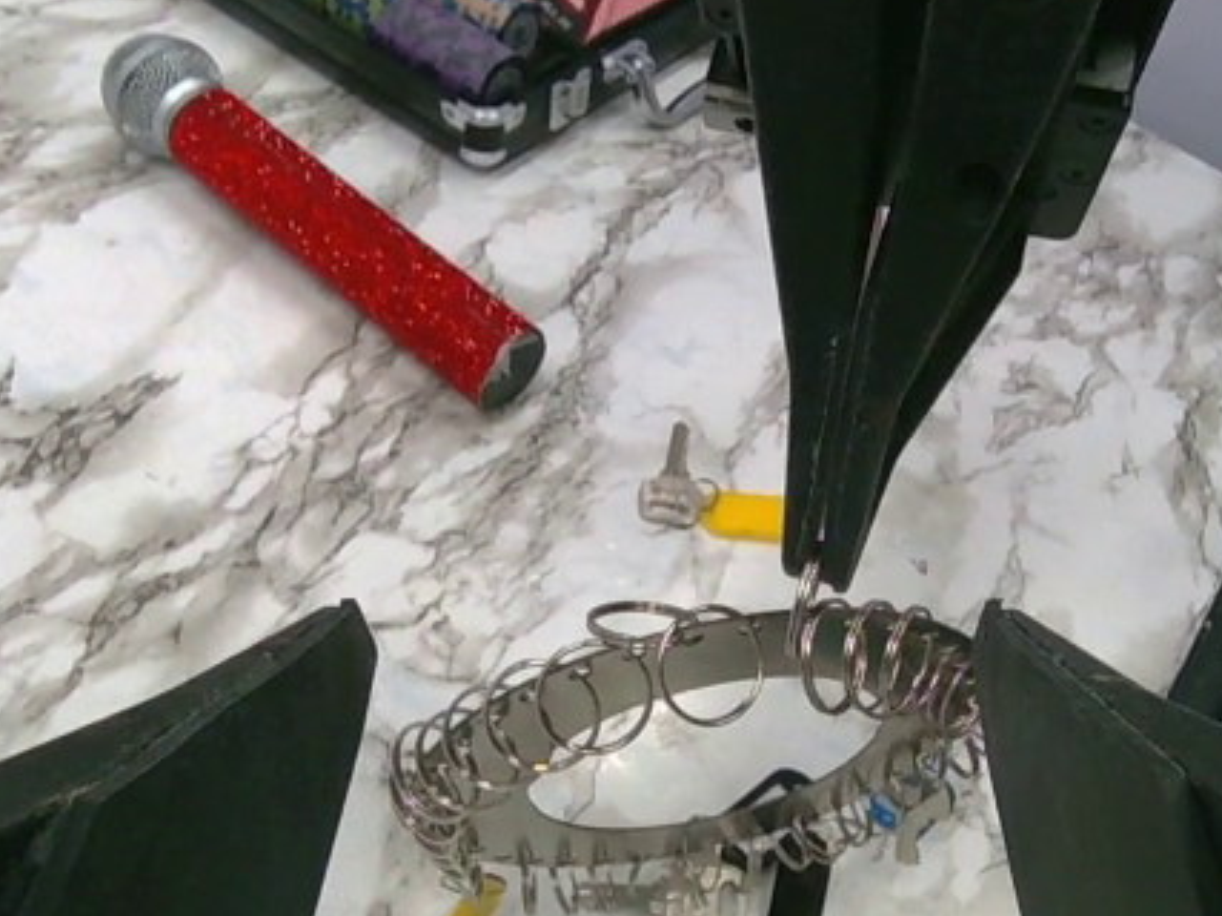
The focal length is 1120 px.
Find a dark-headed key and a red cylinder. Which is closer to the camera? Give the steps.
Dark-headed key: at (782, 900), depth ≈ 34.9 cm
Red cylinder: at (324, 213), depth ≈ 45.2 cm
Depths: 34.9 < 45.2
Closer: dark-headed key
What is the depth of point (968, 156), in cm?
15.9
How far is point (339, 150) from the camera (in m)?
0.53
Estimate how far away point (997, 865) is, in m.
0.38
